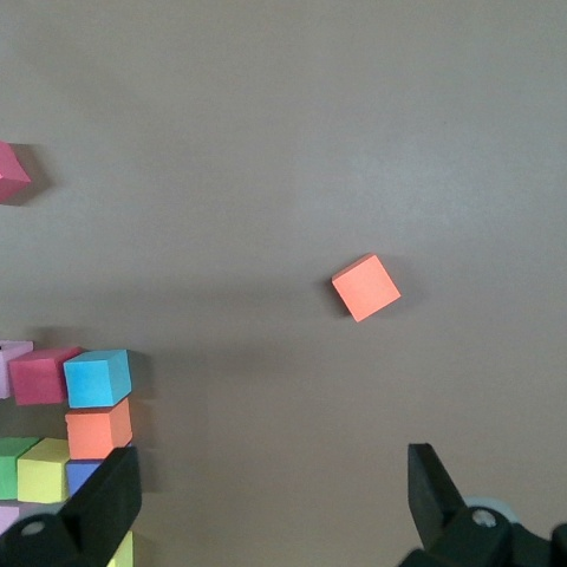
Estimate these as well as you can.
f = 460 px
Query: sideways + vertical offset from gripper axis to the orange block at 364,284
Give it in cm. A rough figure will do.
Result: 9 cm right, 2 cm up
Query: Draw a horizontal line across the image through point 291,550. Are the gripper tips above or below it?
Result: above
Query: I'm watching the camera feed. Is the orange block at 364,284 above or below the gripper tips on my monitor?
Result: above
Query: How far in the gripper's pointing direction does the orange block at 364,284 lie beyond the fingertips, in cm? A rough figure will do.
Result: ~39 cm
